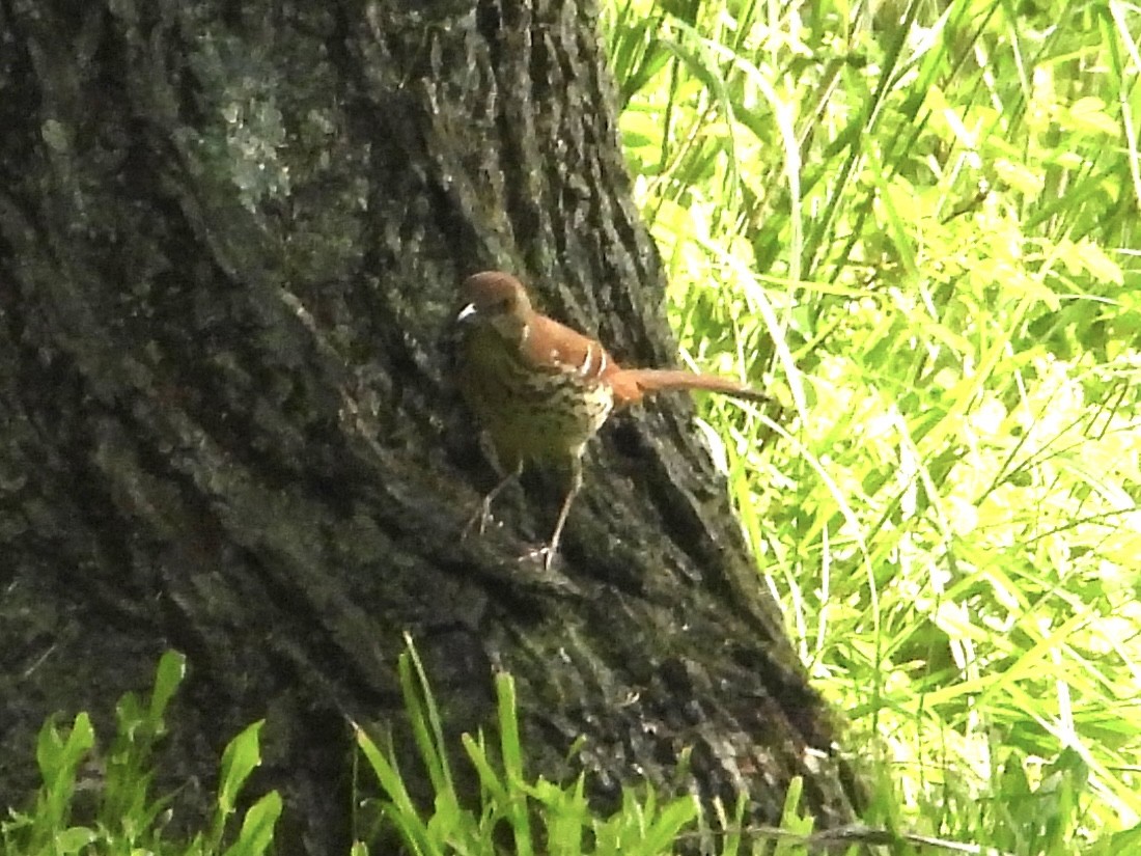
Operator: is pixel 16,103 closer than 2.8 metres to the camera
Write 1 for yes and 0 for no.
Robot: 1
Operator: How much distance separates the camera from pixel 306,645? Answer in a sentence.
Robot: It's about 1.26 metres away.
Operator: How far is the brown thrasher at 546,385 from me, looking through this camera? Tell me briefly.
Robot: Maybe 1.25 metres.
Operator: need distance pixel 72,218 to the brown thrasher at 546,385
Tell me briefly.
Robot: 0.26 metres or so.
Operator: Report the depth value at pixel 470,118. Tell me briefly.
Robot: Maybe 1.25 metres.
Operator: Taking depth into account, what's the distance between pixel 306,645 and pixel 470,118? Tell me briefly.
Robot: About 0.30 metres apart.
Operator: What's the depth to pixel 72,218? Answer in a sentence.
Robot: The camera is 1.19 metres from pixel 72,218.
